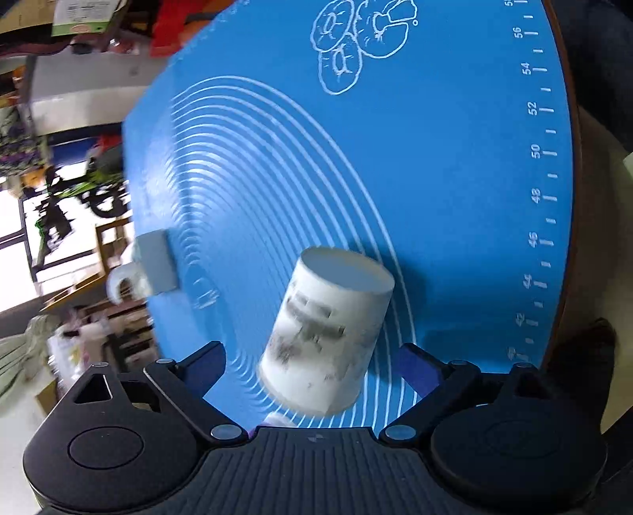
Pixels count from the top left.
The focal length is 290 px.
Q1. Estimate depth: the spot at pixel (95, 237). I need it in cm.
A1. 145.6 cm

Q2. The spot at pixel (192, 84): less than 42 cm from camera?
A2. yes

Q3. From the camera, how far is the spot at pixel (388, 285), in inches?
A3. 4.7 in

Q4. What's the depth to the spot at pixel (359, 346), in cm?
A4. 11.3 cm

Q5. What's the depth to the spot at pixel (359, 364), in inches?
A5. 4.6 in

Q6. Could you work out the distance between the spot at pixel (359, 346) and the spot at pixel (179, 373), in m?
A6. 0.069 m

